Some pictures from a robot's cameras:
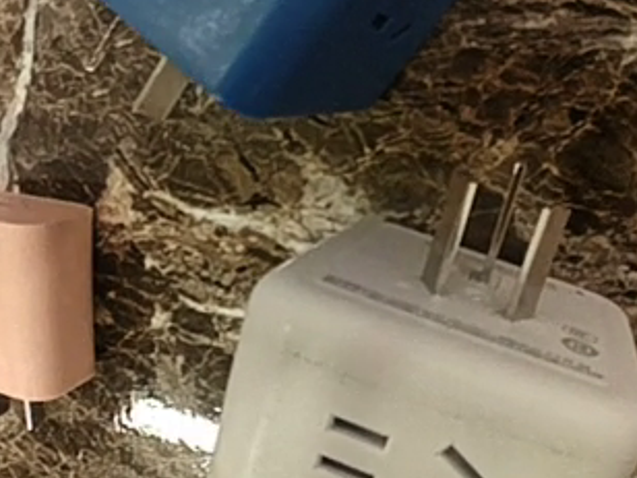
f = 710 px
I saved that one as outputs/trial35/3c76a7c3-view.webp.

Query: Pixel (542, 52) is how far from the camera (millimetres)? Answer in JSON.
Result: {"result_mm": 125}
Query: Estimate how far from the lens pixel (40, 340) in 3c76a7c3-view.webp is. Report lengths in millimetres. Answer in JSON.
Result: {"result_mm": 149}
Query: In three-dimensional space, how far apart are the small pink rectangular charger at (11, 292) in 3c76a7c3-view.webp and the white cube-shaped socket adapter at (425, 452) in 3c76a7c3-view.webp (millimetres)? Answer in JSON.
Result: {"result_mm": 101}
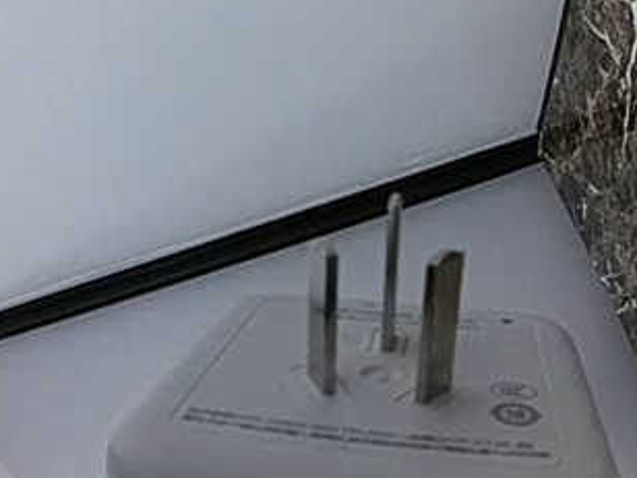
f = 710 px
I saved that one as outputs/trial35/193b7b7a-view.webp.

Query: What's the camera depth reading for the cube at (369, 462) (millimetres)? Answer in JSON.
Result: {"result_mm": 69}
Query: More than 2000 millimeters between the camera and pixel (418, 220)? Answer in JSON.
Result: {"result": false}
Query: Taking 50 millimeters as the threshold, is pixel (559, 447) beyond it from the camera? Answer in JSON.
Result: {"result": true}
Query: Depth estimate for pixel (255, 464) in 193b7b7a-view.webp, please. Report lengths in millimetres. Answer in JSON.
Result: {"result_mm": 69}
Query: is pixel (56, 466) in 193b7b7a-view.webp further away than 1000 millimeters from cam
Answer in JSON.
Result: {"result": false}
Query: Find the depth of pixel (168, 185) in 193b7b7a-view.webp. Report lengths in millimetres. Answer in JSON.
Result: {"result_mm": 760}
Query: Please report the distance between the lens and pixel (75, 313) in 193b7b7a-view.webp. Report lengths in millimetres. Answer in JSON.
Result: {"result_mm": 912}
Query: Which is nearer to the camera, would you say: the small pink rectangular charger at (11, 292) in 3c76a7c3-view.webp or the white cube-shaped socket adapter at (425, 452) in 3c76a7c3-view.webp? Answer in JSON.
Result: {"result": "white cube-shaped socket adapter"}
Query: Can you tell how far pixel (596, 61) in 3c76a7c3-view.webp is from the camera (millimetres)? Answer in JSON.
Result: {"result_mm": 121}
